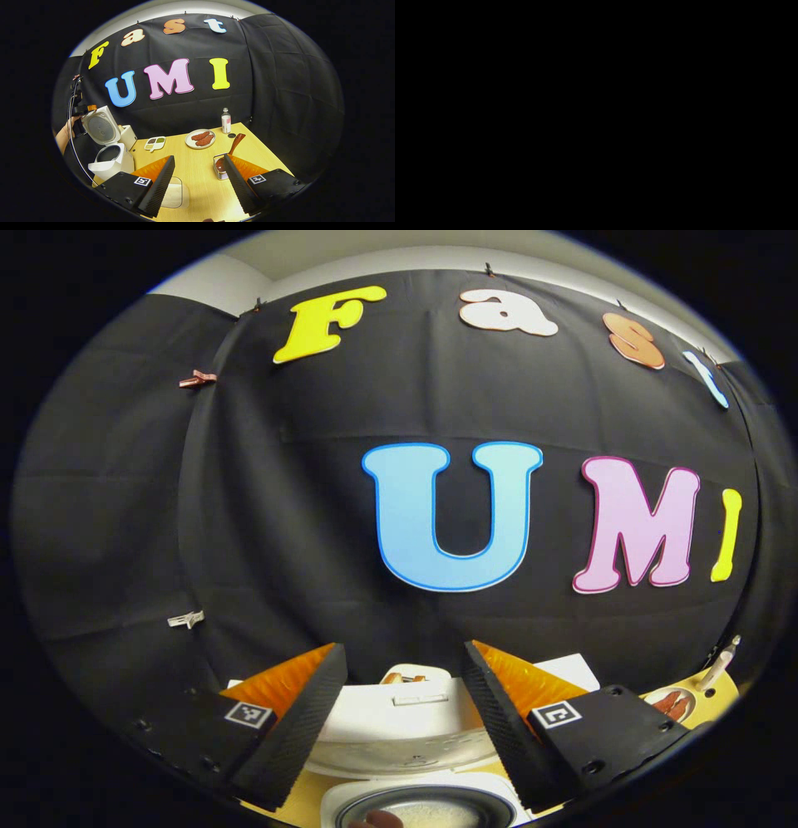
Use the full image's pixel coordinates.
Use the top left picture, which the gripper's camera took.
- the surface at (x=133, y=82) camera distance: 25 in
- farther from lens, the surface at (x=153, y=90) or the wooden table located at (x=197, y=179): the surface at (x=153, y=90)
- the metal chopstick holder located at (x=219, y=174)-to-surface at (x=268, y=129) depth gap: 19 in
- farthest of the surface at (x=253, y=130) and the surface at (x=191, y=69): the surface at (x=253, y=130)
- the surface at (x=212, y=168) depth estimate: 15 in
- the surface at (x=201, y=184) observed depth: 12 in
